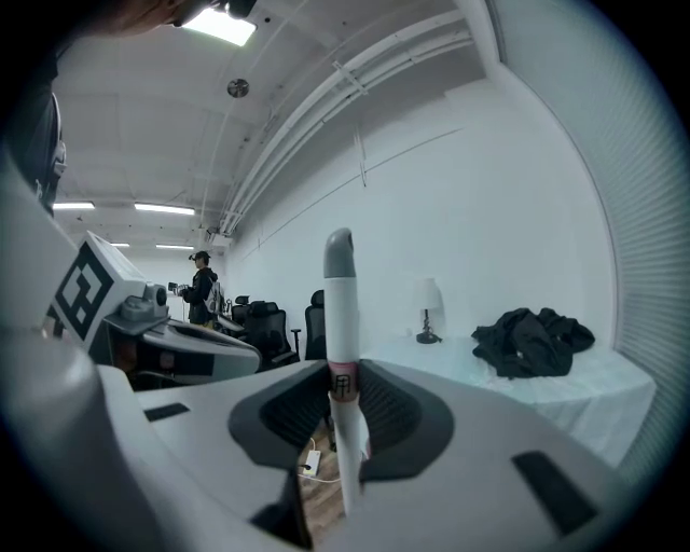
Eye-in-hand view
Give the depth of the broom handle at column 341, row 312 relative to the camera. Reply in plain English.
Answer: Roughly 0.3 feet from the viewpoint.
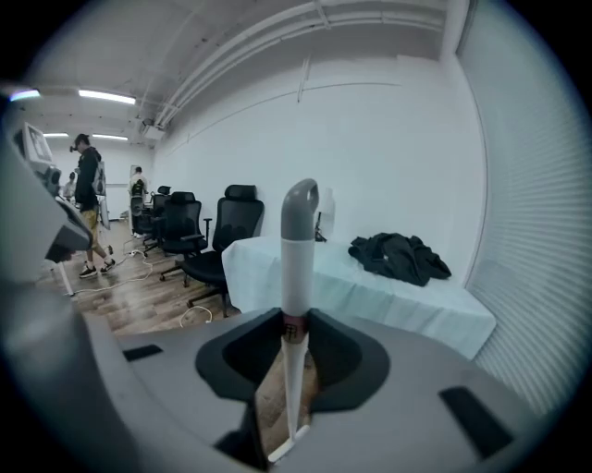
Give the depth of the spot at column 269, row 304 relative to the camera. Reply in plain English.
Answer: Roughly 2.0 feet from the viewpoint.
